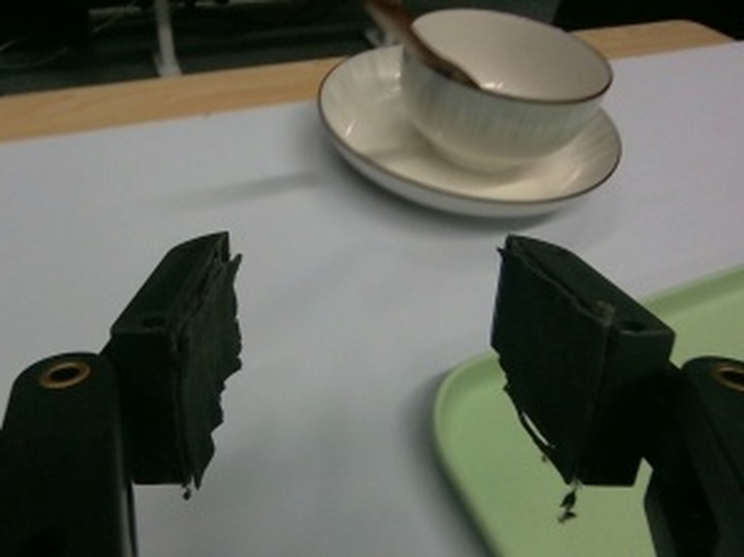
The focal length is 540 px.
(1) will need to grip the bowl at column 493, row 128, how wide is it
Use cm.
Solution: 9.9cm
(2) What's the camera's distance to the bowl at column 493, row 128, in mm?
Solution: 271mm
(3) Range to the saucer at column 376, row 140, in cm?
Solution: 33.9cm
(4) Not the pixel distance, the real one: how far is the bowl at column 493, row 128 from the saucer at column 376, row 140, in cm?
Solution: 8.5cm
